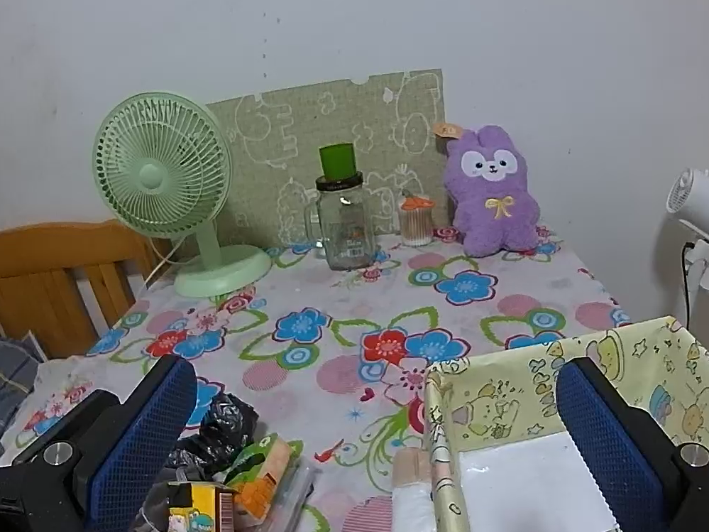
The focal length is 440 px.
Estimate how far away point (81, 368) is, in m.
0.475
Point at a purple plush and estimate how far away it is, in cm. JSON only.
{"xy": [487, 174], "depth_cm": 65.4}
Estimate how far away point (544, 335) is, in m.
0.441
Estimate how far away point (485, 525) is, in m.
0.238
